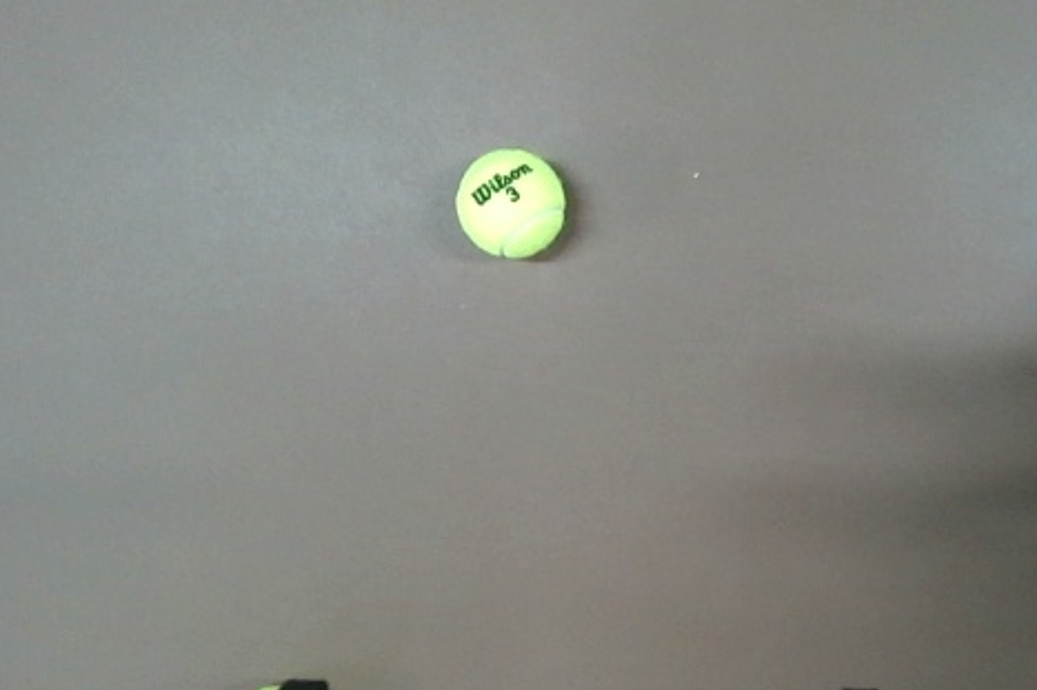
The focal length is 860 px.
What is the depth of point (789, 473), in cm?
61.3
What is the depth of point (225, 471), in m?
0.619
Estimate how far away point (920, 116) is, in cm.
57.0
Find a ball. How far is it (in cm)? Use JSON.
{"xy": [511, 203], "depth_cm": 52.6}
